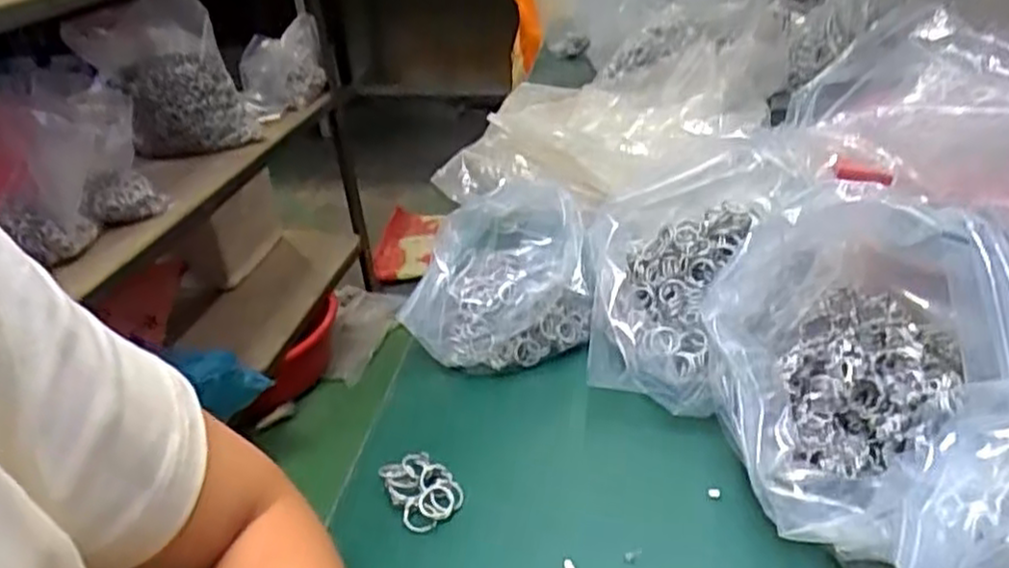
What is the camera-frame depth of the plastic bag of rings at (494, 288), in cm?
58.9
